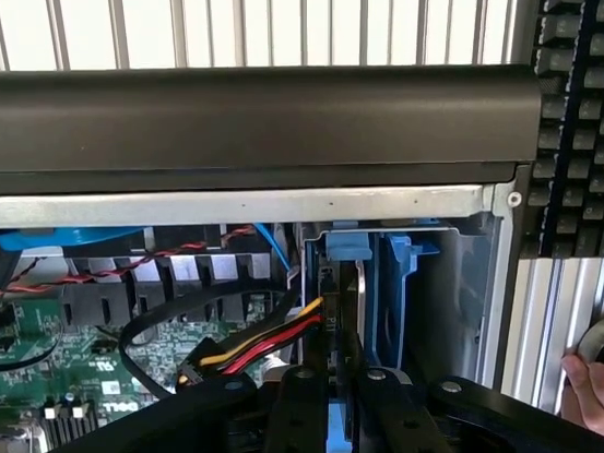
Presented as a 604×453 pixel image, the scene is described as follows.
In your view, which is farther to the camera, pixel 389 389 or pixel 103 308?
pixel 103 308

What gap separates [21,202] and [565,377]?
425 millimetres

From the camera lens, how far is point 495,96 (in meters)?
0.14

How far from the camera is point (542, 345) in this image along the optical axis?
0.37 metres

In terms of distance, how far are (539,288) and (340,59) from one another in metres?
0.24

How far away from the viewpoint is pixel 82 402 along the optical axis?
1.087ft

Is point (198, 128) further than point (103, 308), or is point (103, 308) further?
point (103, 308)

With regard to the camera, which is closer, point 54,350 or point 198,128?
point 198,128

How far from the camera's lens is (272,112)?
132 mm

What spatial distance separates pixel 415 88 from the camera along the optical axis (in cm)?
13.5

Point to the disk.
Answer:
[340, 438]

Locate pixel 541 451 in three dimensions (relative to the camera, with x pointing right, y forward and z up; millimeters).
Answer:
(44, 80, -42)

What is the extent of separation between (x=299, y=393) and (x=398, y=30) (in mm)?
272

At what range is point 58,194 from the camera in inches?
5.42

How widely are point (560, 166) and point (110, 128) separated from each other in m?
0.28

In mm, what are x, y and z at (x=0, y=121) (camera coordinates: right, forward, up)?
(-93, 130, 32)

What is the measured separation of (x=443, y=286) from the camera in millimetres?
208

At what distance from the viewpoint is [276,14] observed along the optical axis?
288 mm
